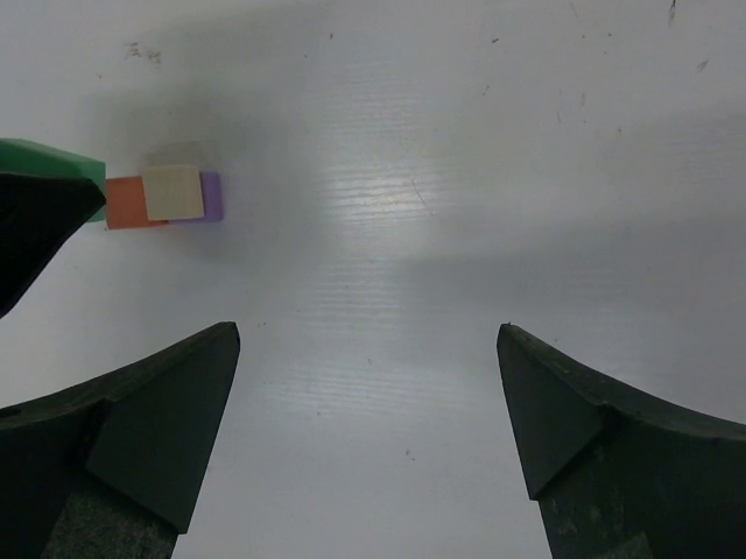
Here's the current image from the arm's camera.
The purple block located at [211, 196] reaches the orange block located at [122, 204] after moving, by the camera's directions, 48 millimetres to the left, 6 millimetres down and 9 millimetres back.
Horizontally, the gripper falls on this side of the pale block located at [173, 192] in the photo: right
